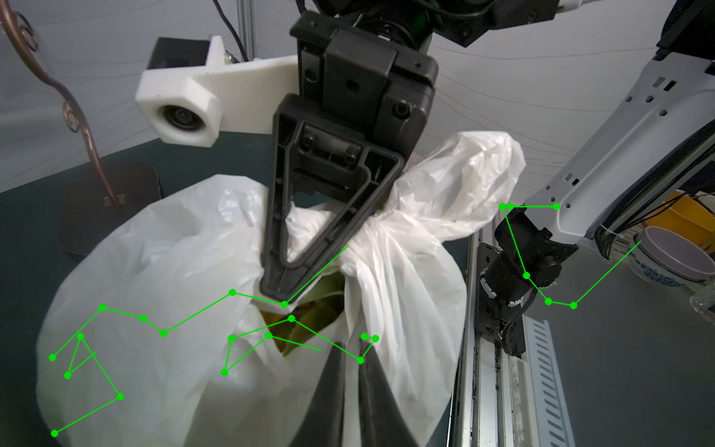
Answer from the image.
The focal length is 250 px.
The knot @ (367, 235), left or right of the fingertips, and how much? Roughly 0.6 cm right.
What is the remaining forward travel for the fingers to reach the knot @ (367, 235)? Roughly 3.1 cm.
